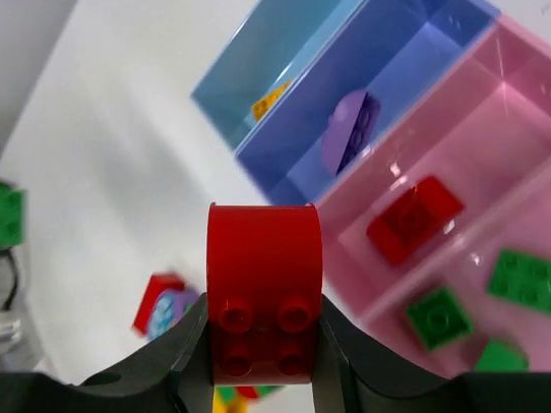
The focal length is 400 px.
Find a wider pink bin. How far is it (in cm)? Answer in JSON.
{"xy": [498, 130], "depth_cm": 26.3}
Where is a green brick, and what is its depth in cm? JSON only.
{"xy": [439, 319], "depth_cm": 25.9}
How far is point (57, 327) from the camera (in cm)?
54.1
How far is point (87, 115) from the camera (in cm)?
52.9
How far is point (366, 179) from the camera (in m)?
0.267
